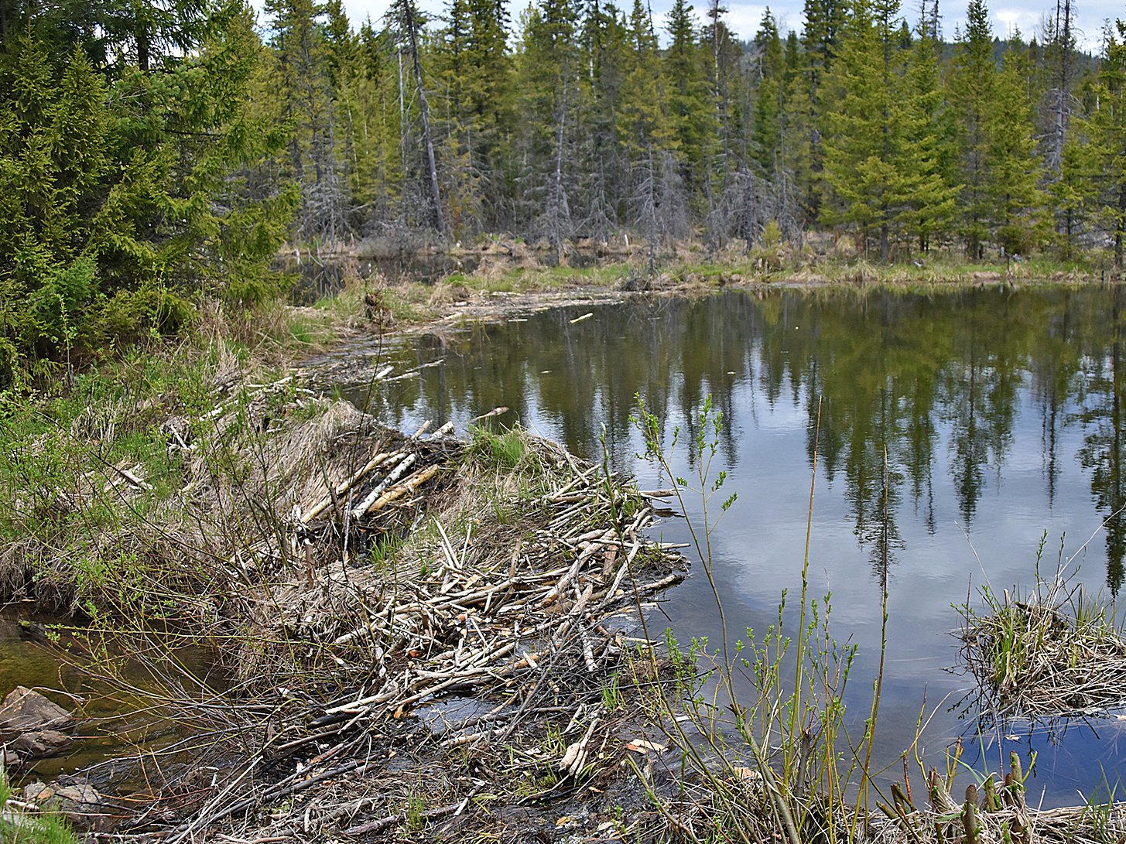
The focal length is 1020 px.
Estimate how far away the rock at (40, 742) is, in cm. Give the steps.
Edges: (9, 747), (73, 740)
Physical span ≈ 34.8 cm
Apparent span = √((73 − 9)² + (747 − 740)²) = 64 px
Depth = focal length × physical span / apparent span = 1020 × 34.8 / 64 = 554.6 cm
